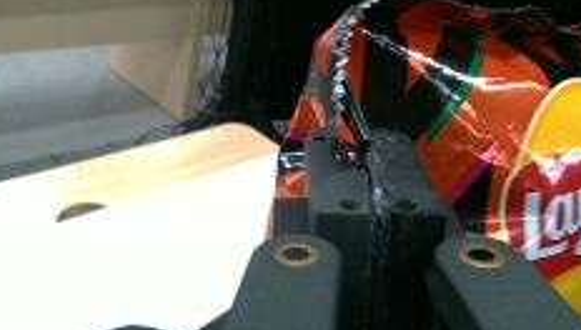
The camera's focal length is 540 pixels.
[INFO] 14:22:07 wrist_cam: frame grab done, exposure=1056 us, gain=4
<question>In this picture, how far from the camera is point (261, 313), in m? A rough figure will do.</question>
<answer>It's 0.06 m away.</answer>
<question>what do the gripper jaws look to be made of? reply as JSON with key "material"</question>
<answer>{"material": "black plastic"}</answer>
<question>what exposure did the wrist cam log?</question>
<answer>1056 us</answer>
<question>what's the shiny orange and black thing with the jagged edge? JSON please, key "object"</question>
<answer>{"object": "snack chip bag"}</answer>
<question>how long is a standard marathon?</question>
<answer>A marathon is about 42.2 km, or 26.2 miles.</answer>
<question>distance from the foil at pixel (442, 78) to point (261, 313), in m? A rough figure will do.</question>
<answer>Close to 0.10 m.</answer>
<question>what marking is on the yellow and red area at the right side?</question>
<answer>It has part of a logo in white letters starting with "La" on a red shape.</answer>
